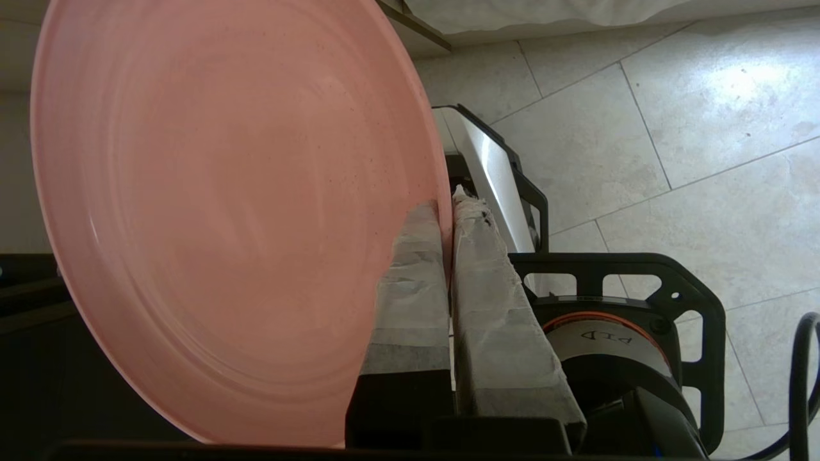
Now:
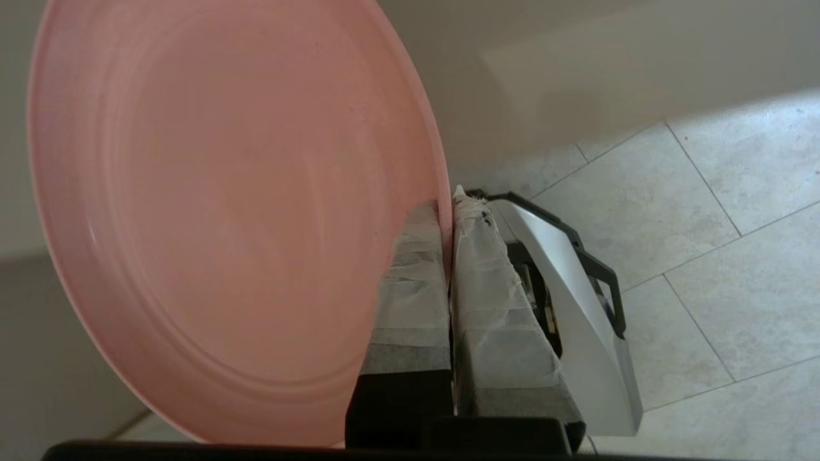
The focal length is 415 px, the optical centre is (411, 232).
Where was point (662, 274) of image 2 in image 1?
[594, 219]
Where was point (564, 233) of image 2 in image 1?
[504, 152]
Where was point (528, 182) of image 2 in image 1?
[482, 111]
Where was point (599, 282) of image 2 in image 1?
[531, 207]
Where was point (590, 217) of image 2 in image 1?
[536, 154]
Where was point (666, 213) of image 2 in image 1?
[607, 159]
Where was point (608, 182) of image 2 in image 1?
[558, 120]
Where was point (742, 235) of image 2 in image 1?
[672, 189]
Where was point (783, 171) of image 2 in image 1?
[719, 130]
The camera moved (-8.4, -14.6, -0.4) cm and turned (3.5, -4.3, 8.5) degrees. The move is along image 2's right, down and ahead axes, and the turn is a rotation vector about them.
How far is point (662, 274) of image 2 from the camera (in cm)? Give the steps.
Match in image 1: (594, 219)
Lens distortion: small
Corrected for the turn = (594, 219) rotated by (-3.5, 4.3, -8.5) degrees = (630, 214)
Disparity in y = 214 - 274 = -60 px
Pixels from centre = 214 - 232 = -18 px
Depth = (focal length * move down - pixels from centre * move ahead) / disparity = (415 * (-14.6) - (-18) * (-0.4)) / (-60) = (-6059 - 7.2) / (-60) = -6066.2 / (-60) = 101.1 cm
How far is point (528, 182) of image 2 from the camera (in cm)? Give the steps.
Match in image 1: (482, 111)
Lens distortion: small
Corrected for the turn = (482, 111) rotated by (-3.5, 4.3, -8.5) degrees = (496, 125)
Disparity in y = 125 - 182 = -57 px
Pixels from centre = 125 - 232 = -107 px
Depth = (focal length * move down - pixels from centre * move ahead) / disparity = (415 * (-14.6) - (-107) * (-0.4)) / (-57) = (-6059 - 42.8) / (-57) = -6101.8 / (-57) = 107.0 cm
